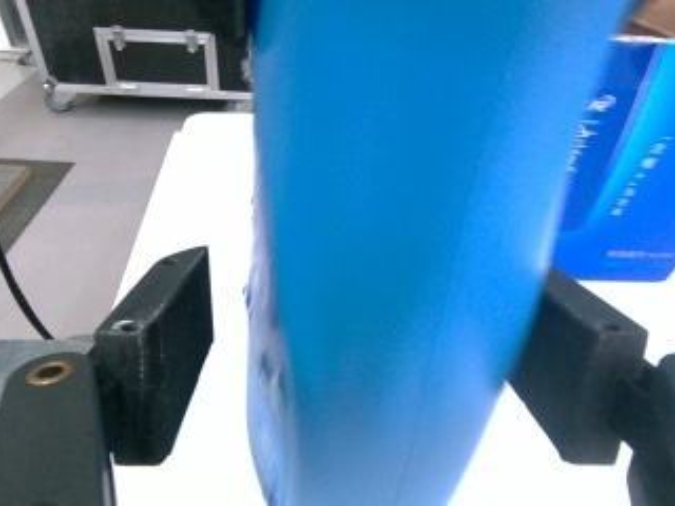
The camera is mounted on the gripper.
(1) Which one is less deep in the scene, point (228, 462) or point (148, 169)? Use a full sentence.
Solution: Of the two, point (228, 462) and point (148, 169), the one nearest the camera is point (228, 462).
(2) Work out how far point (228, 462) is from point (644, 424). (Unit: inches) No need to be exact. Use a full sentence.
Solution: The actual distance between point (228, 462) and point (644, 424) is close to 7 in.
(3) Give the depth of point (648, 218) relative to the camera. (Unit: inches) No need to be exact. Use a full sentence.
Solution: Point (648, 218) is at a depth of 12 in.
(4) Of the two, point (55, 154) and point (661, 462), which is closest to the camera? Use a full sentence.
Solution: Depth-wise, of point (55, 154) and point (661, 462), the nearer is point (661, 462).
